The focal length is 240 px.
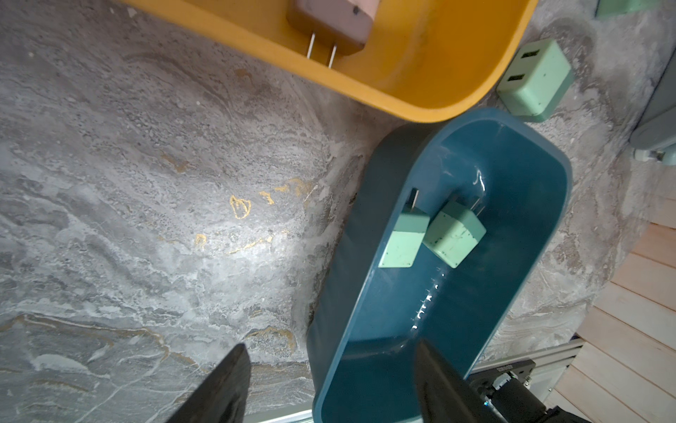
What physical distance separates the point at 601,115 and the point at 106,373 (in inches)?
20.22

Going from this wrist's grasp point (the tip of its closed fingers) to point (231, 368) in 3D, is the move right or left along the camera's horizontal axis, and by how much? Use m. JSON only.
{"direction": "left", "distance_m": 0.033}

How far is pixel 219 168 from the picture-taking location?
146mm

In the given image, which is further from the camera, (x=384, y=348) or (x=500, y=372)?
(x=500, y=372)

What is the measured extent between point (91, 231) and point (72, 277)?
0.03 m

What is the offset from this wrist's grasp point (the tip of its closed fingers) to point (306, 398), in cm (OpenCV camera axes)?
(-2.9, 13.8, 16.4)

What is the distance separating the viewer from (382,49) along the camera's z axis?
151 millimetres

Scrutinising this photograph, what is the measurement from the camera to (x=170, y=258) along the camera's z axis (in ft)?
0.51

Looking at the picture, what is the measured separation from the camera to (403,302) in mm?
254

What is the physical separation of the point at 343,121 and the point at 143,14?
11.3 cm

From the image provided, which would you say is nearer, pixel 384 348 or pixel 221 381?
pixel 221 381

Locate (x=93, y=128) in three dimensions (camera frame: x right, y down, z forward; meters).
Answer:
(-0.121, -0.041, 0.119)

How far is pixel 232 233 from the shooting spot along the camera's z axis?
16.4 cm

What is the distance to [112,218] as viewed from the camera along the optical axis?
0.14 m

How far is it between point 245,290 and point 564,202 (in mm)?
252

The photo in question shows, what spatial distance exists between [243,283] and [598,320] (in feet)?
2.57

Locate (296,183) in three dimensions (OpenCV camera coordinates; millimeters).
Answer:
(-26, -21, 167)

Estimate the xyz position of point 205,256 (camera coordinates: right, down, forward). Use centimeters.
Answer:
(-8.7, 2.7, 16.3)

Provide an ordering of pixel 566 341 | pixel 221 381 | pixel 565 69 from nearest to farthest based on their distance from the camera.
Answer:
pixel 221 381 → pixel 565 69 → pixel 566 341

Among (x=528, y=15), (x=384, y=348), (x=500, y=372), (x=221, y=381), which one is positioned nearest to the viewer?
(x=221, y=381)

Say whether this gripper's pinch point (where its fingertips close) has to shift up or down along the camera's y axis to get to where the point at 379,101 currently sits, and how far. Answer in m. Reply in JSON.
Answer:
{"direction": "up", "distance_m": 0.095}

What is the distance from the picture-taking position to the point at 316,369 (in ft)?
0.58

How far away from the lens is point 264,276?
185mm

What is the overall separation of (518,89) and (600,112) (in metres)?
0.17

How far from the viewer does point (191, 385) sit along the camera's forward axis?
0.646 feet

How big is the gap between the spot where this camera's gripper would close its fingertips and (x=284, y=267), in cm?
10.2
